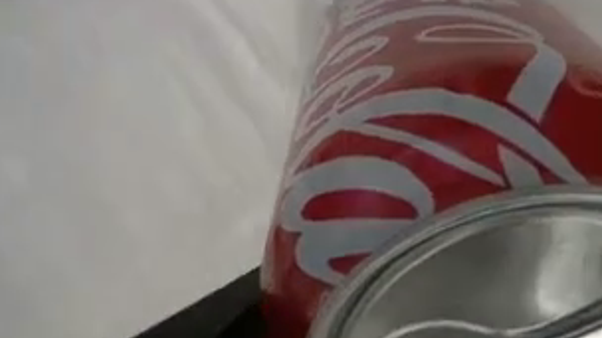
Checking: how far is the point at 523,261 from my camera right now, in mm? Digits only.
68
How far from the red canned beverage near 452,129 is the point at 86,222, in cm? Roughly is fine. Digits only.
18
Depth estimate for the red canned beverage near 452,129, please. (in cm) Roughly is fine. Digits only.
7
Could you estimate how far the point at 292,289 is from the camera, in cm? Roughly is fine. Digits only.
8
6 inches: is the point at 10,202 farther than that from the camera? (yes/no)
yes
